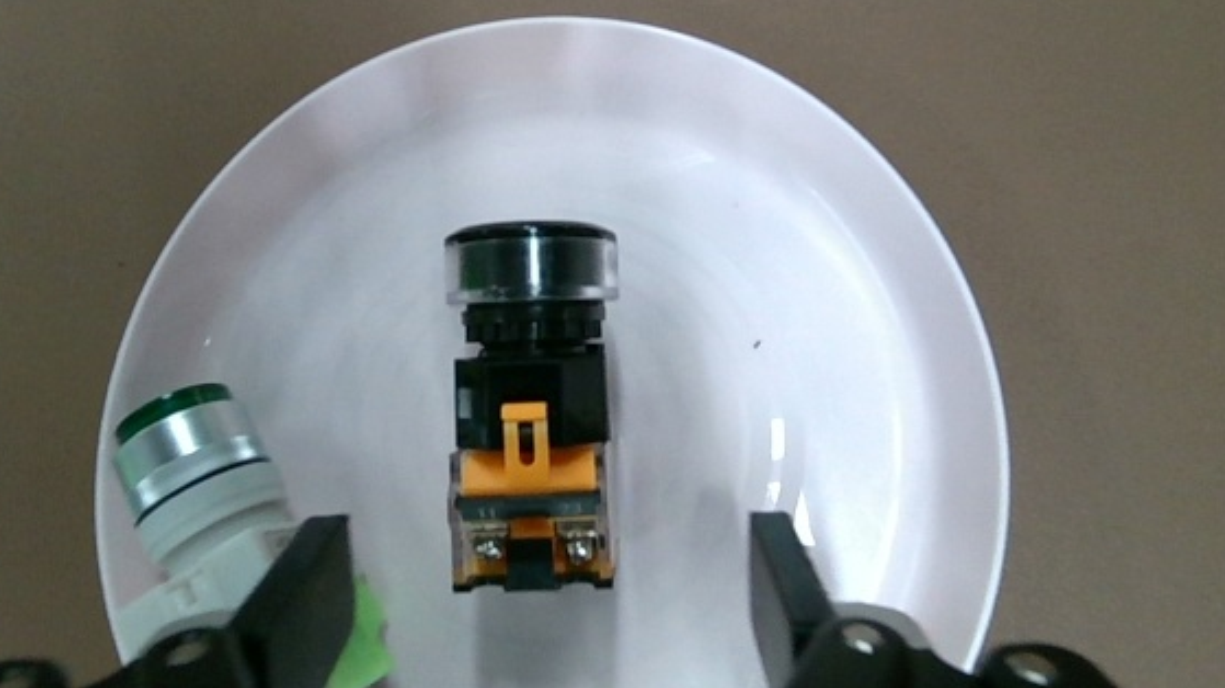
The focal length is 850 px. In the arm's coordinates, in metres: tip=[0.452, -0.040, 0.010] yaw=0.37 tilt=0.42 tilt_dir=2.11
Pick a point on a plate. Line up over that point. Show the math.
Plate: at (818, 279)
Going straight down, the gripper lands at: (547, 546)
Offset right in the image ≈ 0.059 m
Offset up in the image ≈ 0.055 m
Image right, in the arm's axes = (cos(yaw), sin(yaw)) = (cos(0.37), sin(0.37)) = (0.932, 0.362)
Image up, in the arm's axes = (-sin(yaw), cos(yaw)) = (-0.362, 0.932)
Move = offset right * image right + offset up * image up = 0.059 * (0.932, 0.362) + 0.055 * (-0.362, 0.932) = (0.035, 0.073) m
Target = tip + move = (0.452, -0.040) + (0.035, 0.073) = (0.487, 0.033) m
Distance to move = sqrt(0.035^2 + 0.073^2) = 0.081 m
Already lined up (within 0.02 m)? 0.081 >= 0.02, so no
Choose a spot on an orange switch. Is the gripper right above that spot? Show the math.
Orange switch: at (531, 410)
Going straight down, the gripper lands at: (547, 546)
Offset right in the image ≈ 0.000 m
Offset up in the image ≈ 0.025 m
Image right, in the arm's axes = (cos(yaw), sin(yaw)) = (cos(0.37), sin(0.37)) = (0.932, 0.362)
Image up, in the arm's axes = (-sin(yaw), cos(yaw)) = (-0.362, 0.932)
Move = offset right * image right + offset up * image up = 0.000 * (0.932, 0.362) + 0.025 * (-0.362, 0.932) = (-0.009, 0.023) m
Target = tip + move = (0.452, -0.040) + (-0.009, 0.023) = (0.443, -0.017) m
Distance to move = sqrt((-0.009)^2 + 0.023^2) = 0.025 m
Lined up (within 0.02 m)? 0.025 >= 0.02, so no
